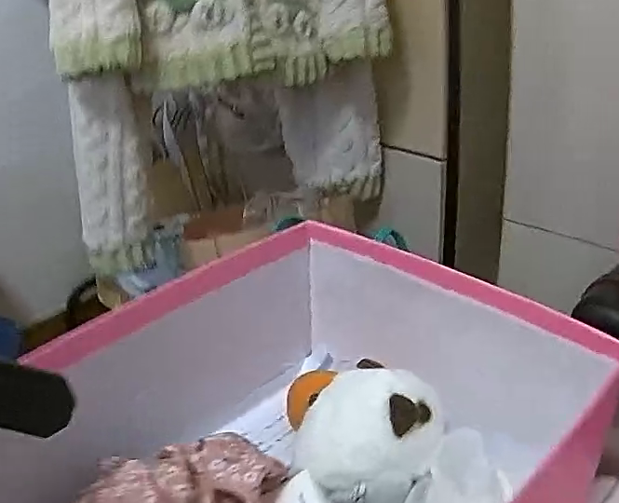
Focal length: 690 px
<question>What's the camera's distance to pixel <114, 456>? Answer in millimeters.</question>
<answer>I'd estimate 339 mm.</answer>
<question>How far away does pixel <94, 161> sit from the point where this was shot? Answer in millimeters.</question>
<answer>Depth: 1053 mm.</answer>
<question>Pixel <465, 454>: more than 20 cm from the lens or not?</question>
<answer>yes</answer>
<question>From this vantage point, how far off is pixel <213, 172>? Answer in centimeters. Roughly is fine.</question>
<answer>It's 167 cm away.</answer>
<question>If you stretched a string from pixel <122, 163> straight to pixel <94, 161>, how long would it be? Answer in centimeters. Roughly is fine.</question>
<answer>Just about 4 cm.</answer>
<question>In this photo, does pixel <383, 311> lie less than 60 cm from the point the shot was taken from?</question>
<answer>yes</answer>
